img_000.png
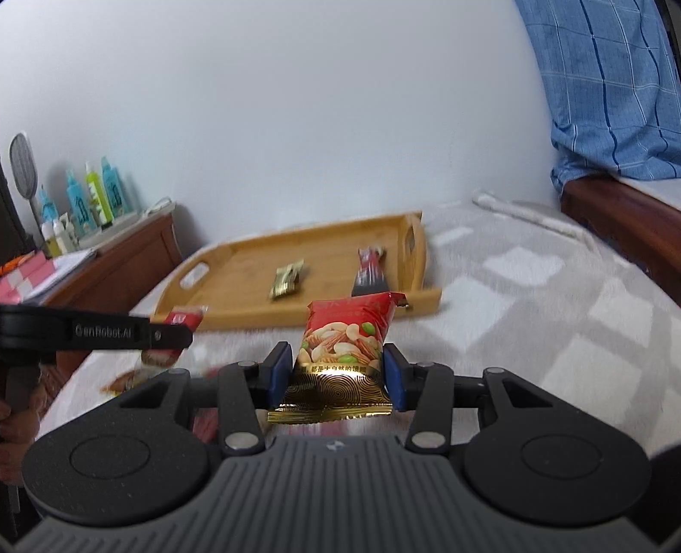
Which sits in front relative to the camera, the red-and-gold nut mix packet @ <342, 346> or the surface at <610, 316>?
the red-and-gold nut mix packet @ <342, 346>
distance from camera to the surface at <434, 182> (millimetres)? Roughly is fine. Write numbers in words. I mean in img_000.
six hundred seventy-nine millimetres
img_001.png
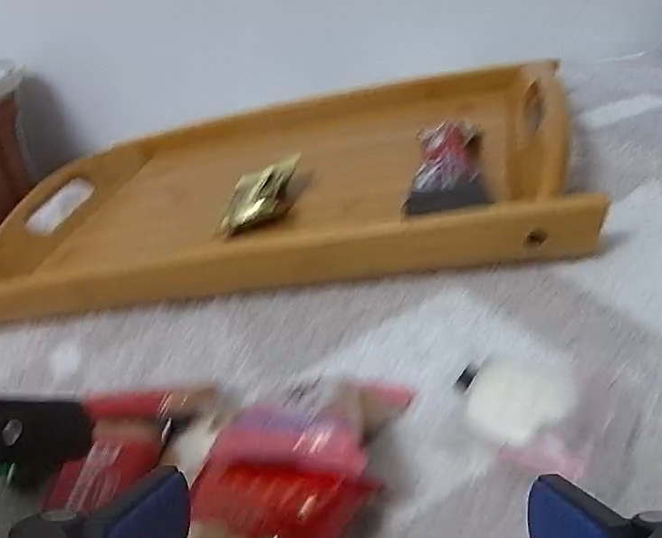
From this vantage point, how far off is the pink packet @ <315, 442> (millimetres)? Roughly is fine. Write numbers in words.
one hundred eighty-six millimetres
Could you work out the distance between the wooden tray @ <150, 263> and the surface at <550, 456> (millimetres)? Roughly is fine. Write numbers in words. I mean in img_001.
two hundred thirteen millimetres
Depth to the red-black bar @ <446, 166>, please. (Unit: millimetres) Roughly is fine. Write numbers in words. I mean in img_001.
three hundred nine millimetres
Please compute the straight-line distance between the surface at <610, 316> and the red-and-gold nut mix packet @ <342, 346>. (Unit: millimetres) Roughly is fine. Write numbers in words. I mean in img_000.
two hundred eighty-five millimetres
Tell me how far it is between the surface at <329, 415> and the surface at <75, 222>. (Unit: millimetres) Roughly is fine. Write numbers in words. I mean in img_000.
eight hundred forty-four millimetres
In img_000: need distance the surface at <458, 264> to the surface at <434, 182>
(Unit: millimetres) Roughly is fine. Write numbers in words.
three hundred sixty-seven millimetres
